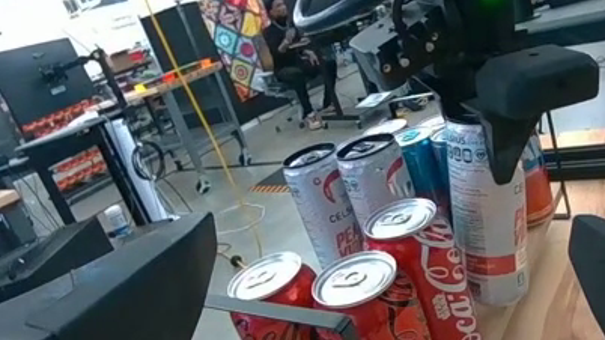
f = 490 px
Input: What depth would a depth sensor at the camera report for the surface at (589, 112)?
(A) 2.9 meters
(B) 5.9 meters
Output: A
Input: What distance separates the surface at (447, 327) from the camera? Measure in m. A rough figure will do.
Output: 0.3 meters
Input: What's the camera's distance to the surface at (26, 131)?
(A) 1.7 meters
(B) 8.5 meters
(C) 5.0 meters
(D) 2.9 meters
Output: D
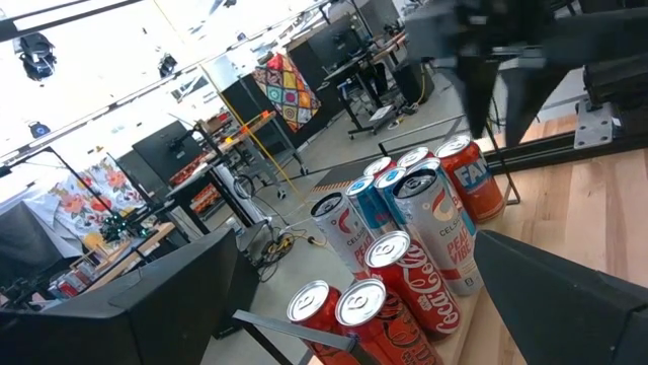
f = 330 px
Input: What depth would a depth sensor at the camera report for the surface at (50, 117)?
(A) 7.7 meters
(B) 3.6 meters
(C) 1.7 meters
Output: B
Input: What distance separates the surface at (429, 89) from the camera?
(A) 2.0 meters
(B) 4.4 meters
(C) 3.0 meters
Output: B
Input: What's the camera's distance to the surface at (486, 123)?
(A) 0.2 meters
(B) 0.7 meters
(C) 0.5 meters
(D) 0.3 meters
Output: D
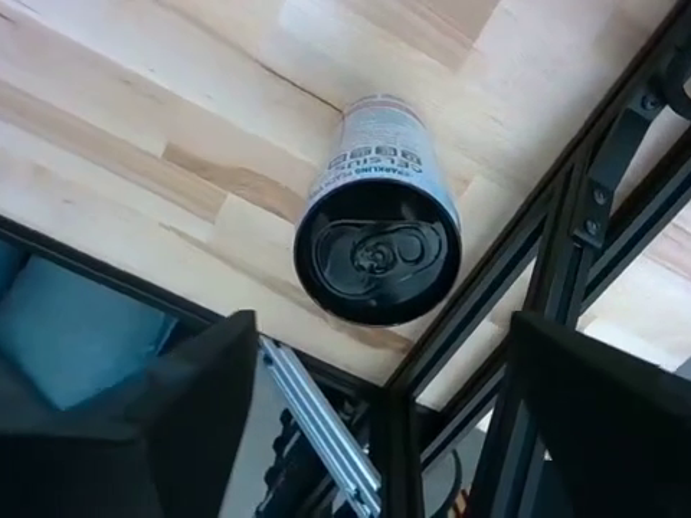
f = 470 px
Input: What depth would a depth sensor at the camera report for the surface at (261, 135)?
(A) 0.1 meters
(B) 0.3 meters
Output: B
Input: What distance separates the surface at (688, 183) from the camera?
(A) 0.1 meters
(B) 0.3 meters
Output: B
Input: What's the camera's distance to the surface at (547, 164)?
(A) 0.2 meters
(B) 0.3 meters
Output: B
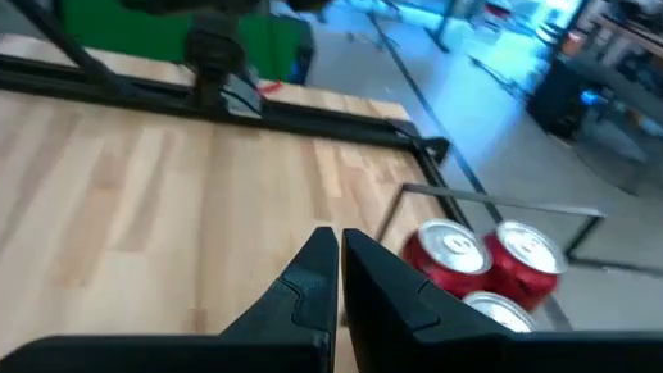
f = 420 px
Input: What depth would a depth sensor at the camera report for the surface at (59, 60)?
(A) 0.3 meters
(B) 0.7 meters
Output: B
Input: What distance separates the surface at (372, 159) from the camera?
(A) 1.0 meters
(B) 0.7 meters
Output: B
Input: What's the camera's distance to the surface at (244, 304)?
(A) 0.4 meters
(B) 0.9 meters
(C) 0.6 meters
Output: A
